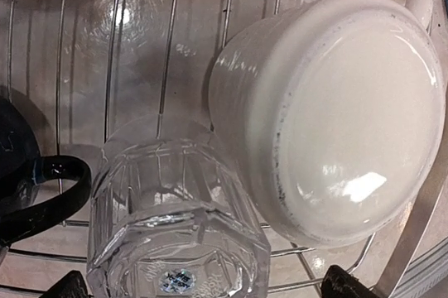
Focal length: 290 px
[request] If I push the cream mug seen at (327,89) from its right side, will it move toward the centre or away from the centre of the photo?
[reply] toward the centre
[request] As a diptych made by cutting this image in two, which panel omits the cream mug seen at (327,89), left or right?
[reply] left
